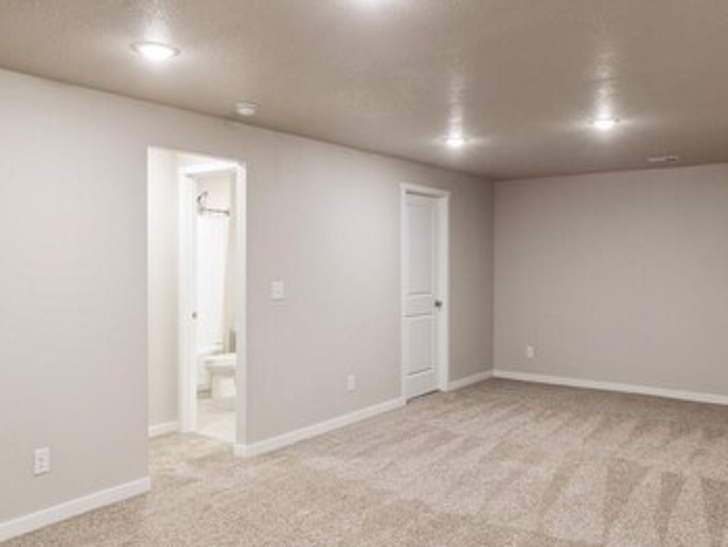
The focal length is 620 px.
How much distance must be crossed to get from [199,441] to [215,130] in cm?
240

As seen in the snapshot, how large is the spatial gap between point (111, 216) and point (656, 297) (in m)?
5.12

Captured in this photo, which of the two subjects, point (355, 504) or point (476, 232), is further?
point (476, 232)

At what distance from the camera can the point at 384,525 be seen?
10.9ft

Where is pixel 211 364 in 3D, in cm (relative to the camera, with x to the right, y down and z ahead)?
(-147, 90, 631)

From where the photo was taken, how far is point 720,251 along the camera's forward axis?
5751 millimetres

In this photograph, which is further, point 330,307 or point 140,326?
point 330,307

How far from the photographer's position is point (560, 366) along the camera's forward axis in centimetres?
687

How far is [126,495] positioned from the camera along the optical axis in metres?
3.88

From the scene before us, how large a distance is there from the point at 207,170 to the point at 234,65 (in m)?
1.98

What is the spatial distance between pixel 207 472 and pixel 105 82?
250cm

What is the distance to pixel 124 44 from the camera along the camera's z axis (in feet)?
9.65

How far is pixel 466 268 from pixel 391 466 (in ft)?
10.4

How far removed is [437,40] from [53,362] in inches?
104

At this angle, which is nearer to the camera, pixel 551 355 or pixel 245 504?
pixel 245 504

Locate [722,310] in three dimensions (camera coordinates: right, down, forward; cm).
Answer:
(353, 36, 575)

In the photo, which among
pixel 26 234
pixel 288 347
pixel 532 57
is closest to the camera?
pixel 532 57

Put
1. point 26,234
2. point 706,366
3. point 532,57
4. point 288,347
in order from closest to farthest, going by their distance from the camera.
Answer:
point 532,57 → point 26,234 → point 288,347 → point 706,366

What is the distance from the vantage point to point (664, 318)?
6.12 m

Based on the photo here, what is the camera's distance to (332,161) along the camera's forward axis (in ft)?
17.1

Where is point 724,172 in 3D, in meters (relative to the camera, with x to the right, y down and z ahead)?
(3.54, -0.99, 5.74)

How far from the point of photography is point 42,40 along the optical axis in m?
2.93

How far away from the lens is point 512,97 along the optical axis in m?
3.60
